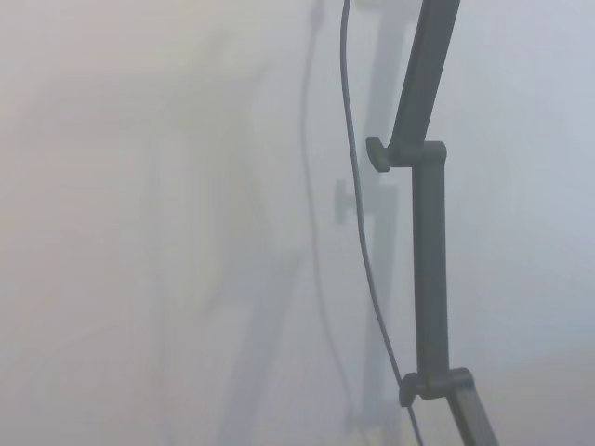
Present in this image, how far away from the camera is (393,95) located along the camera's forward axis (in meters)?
0.595

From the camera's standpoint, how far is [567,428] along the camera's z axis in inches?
32.82

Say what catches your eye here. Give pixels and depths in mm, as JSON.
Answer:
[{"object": "pale wall", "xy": [167, 232], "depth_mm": 560}]

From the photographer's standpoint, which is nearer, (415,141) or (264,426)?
(415,141)

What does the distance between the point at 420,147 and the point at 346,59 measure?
12.5cm

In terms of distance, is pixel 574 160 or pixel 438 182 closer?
pixel 438 182

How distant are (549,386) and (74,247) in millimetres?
646

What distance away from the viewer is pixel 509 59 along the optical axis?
61.7 centimetres

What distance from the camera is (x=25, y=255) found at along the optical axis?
0.518 metres

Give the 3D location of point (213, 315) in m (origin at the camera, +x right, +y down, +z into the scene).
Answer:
(-0.087, 0.095, 0.605)

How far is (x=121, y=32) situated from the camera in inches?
19.52

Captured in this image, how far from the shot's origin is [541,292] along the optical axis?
29.07 inches

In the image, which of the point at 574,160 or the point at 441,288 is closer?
the point at 441,288

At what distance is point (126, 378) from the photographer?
0.590 meters

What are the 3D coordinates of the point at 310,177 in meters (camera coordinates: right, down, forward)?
(0.016, -0.052, 0.597)

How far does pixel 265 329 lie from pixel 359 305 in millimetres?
116

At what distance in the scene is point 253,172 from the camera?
1.879ft
